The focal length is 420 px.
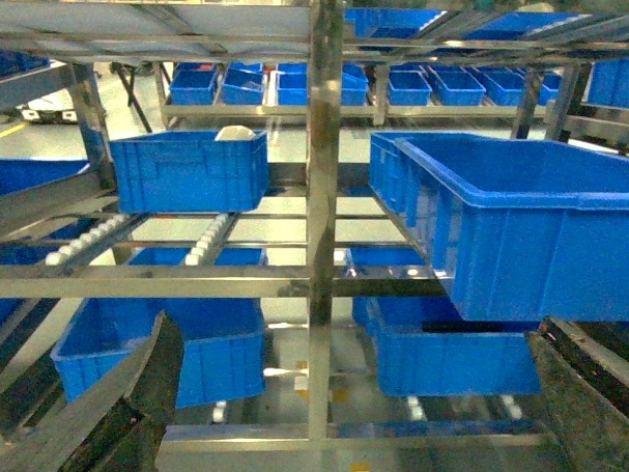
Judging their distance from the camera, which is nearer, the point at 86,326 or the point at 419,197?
the point at 419,197

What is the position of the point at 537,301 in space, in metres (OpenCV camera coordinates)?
(0.277, 0.081, 0.509)

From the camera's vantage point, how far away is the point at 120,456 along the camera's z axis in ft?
0.238

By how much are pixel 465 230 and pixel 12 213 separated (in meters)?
0.965

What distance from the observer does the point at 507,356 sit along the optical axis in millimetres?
930

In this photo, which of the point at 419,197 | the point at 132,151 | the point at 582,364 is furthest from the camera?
the point at 132,151

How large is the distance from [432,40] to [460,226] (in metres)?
0.439

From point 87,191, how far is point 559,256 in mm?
1212

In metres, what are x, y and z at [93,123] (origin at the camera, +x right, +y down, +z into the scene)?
(-0.640, -0.326, 1.225)

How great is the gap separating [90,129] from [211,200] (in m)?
0.556

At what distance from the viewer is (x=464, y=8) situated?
1.555 feet

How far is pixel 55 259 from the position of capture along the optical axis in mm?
711

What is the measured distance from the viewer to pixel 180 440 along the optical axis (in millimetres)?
844

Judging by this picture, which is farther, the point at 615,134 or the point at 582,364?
the point at 615,134

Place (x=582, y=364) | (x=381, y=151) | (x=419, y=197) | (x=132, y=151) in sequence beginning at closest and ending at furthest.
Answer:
(x=582, y=364) < (x=419, y=197) < (x=132, y=151) < (x=381, y=151)

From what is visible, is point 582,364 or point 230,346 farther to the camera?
point 230,346

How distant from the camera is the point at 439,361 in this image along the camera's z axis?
93.1 cm

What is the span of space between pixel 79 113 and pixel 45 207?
1.054 feet

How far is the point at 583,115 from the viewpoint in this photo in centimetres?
119.2

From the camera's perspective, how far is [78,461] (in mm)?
62

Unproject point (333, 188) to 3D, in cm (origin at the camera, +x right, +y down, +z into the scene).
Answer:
(2.6, -6.6, 58.1)

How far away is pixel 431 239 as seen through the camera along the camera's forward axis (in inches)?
25.71

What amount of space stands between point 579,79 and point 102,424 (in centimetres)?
142.4
